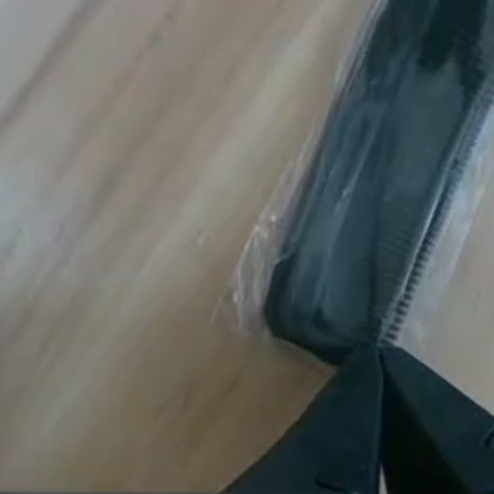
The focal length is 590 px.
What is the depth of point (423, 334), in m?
0.12
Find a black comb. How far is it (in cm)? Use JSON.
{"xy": [414, 99], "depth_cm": 11.7}
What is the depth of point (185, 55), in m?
0.11
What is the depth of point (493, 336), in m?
0.12
